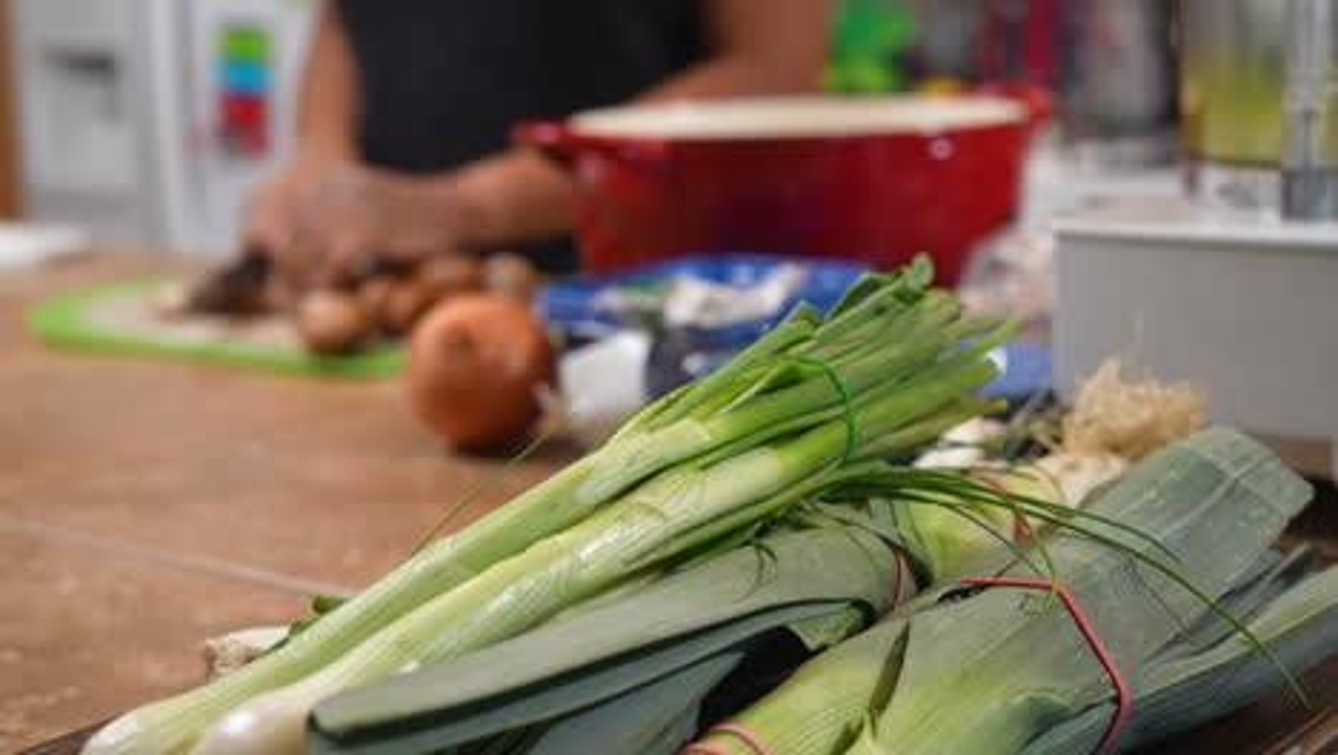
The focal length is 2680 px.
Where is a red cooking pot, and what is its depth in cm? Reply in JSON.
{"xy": [790, 175], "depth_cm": 159.5}
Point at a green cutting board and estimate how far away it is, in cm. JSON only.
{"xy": [190, 333], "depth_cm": 176.6}
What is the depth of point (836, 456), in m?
1.07
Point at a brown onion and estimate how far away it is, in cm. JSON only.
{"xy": [478, 370], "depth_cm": 143.4}
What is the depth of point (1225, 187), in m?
1.34
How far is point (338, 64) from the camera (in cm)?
234.6
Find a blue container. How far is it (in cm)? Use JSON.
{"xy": [727, 341], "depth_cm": 138.9}
